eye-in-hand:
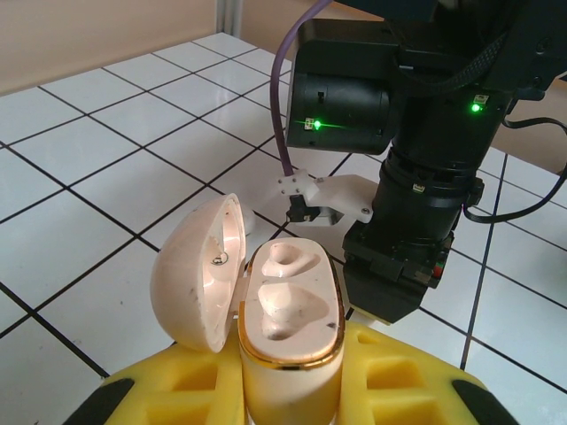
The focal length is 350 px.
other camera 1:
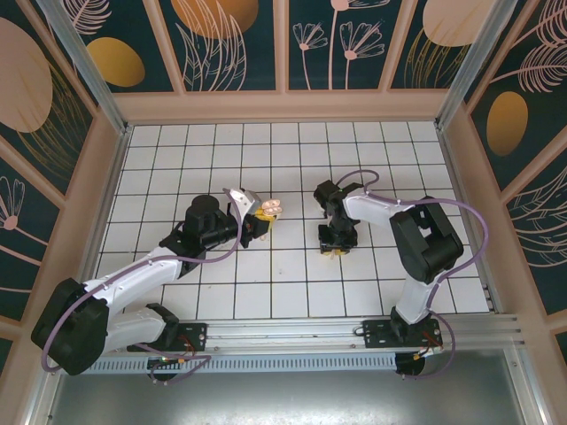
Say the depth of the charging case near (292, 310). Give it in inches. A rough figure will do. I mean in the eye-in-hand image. 3 inches
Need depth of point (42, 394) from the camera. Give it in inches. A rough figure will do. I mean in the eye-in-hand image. 9 inches
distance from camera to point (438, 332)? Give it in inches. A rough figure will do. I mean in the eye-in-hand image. 12 inches
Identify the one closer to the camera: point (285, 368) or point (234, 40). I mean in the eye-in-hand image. point (285, 368)
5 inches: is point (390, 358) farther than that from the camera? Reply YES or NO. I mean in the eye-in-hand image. NO
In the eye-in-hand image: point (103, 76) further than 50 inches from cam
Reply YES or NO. NO
